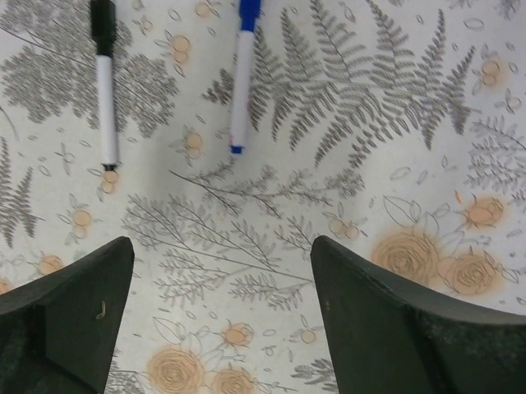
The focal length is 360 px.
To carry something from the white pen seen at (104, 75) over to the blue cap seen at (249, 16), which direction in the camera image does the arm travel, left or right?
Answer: Right
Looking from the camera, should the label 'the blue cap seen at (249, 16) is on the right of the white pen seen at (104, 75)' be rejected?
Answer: No
